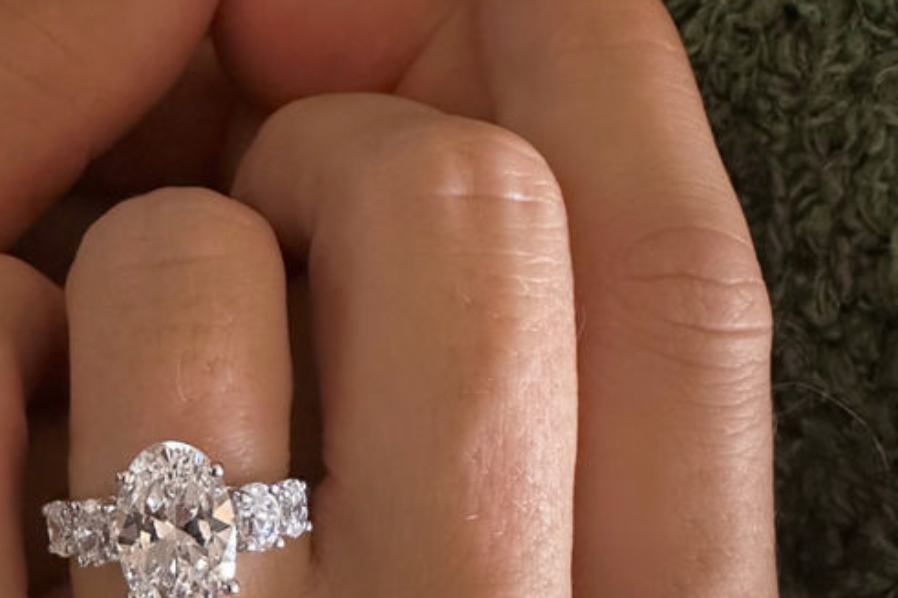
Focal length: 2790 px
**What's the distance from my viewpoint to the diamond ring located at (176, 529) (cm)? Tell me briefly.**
21.4 cm.

